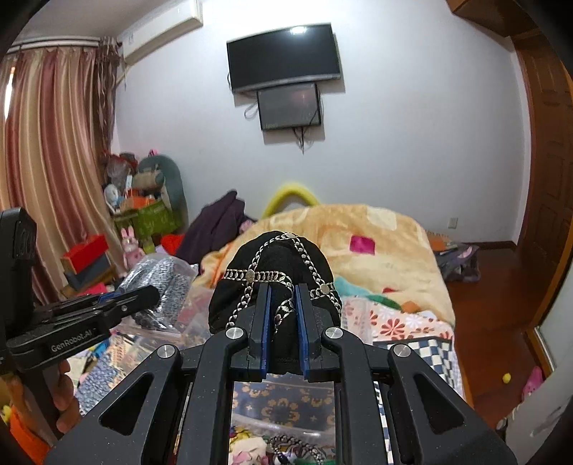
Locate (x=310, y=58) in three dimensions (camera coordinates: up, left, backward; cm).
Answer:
(111.8, -19.2, -104.0)

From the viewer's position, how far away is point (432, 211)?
1355mm

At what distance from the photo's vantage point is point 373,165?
133.1cm

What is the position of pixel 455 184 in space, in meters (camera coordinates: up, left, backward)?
(0.389, -1.288, -1.215)

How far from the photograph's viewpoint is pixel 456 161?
114.1cm

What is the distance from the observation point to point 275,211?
1608 mm

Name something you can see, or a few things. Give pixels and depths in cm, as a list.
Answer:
- bed [423, 322]: 27.3 cm
- dark screen [285, 57]: 106.5 cm

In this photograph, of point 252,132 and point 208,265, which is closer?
point 208,265

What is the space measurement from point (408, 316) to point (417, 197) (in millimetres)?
1361

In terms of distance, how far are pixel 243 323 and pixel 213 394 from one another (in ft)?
0.136

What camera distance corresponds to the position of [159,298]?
0.168 m

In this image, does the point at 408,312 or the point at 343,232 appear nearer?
the point at 408,312

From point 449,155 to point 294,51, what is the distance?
4.133ft

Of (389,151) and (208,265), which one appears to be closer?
(208,265)

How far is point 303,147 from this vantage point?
1388mm

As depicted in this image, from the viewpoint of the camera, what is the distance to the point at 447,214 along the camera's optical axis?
52.26 inches

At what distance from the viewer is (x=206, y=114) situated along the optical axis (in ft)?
4.593

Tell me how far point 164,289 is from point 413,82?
1.674m
